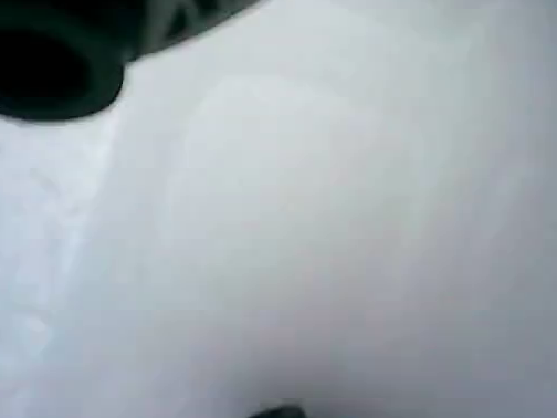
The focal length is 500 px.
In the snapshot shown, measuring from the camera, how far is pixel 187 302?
0.142 meters

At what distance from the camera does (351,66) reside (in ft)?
0.417

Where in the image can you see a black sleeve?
[23,76]

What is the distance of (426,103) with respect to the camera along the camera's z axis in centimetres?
12.8

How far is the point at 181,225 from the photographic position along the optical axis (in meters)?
0.137

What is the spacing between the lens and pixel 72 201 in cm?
13.7

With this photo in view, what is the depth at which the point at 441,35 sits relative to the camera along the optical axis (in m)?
0.125

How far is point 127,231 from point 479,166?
9.6cm

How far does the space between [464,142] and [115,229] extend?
9.6 centimetres

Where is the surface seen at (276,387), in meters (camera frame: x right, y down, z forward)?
(0.000, 0.051, 0.145)

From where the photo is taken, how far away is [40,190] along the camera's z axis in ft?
0.449

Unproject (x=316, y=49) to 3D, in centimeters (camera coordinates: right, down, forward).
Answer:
(1.0, -4.1, 12.7)

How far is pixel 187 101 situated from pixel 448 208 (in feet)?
0.244

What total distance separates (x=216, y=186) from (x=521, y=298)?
8.8cm

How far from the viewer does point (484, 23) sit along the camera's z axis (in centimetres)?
12.4
